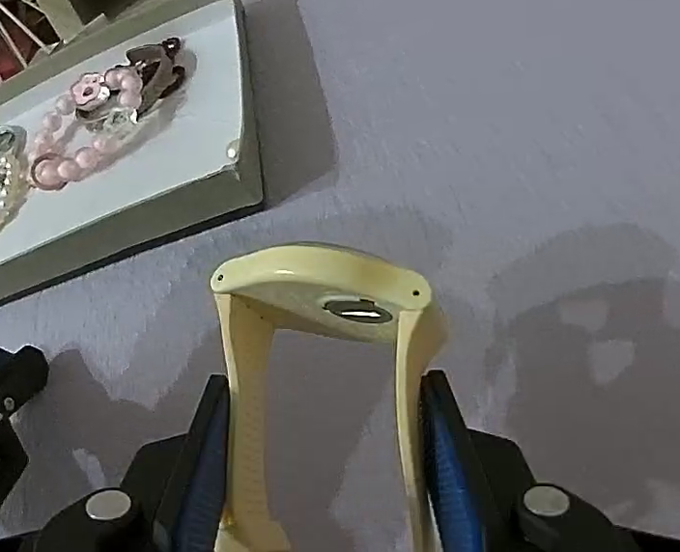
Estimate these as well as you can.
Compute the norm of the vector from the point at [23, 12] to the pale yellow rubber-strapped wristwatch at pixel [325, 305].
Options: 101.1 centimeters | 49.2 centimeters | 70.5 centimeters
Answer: 70.5 centimeters
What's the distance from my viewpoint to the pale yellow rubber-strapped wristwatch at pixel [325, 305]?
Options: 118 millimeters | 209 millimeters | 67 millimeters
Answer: 118 millimeters
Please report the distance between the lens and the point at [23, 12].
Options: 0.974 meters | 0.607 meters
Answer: 0.607 meters
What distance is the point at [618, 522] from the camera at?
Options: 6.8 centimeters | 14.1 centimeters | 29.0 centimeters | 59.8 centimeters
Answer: 14.1 centimeters
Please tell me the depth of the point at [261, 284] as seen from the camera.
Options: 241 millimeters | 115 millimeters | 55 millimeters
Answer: 115 millimeters
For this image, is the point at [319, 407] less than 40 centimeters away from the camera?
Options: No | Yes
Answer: Yes
